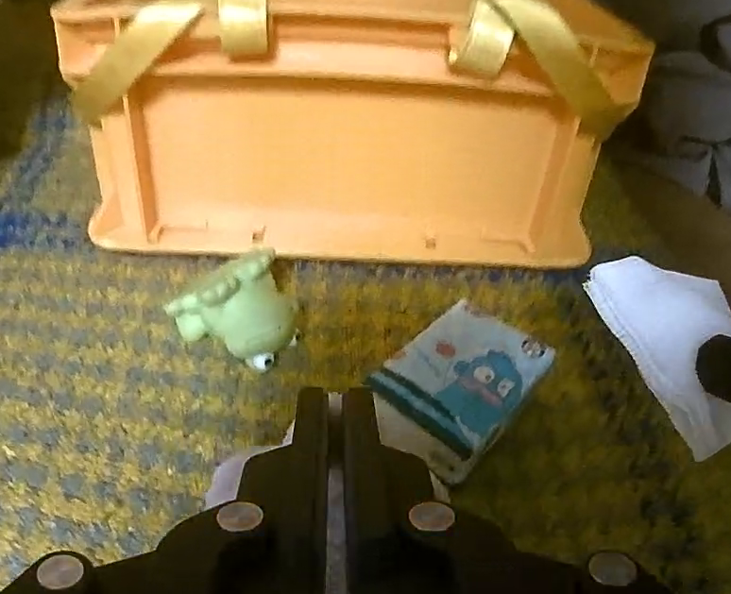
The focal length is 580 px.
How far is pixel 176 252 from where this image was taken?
296 mm

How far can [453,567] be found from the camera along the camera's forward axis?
0.229 ft

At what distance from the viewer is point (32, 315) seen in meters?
0.26

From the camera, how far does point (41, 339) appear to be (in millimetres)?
252

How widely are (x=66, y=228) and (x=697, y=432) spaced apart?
33.8 centimetres

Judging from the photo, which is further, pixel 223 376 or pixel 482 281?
pixel 482 281

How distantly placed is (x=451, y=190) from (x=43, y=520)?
246 millimetres

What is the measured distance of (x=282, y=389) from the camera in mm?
250

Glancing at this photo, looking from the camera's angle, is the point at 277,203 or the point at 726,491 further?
the point at 277,203

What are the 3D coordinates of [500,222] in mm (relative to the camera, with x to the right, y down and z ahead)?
(74, -40, 313)

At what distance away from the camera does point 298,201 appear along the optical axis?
0.981ft

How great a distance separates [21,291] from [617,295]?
284 millimetres

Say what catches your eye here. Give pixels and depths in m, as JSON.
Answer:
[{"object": "blue cartoon", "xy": [462, 388], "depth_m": 0.224}, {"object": "orange crate", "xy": [340, 125], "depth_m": 0.267}, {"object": "cloth", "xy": [652, 313], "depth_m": 0.174}, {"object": "green frog toy", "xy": [245, 324], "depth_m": 0.244}]

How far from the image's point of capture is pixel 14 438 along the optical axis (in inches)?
8.23

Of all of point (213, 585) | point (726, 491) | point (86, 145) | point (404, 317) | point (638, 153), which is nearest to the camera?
point (213, 585)

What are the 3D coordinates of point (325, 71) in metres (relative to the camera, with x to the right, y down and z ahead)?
(-0.017, -0.097, 0.237)

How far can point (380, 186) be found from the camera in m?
0.29

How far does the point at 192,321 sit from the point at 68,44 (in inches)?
5.52
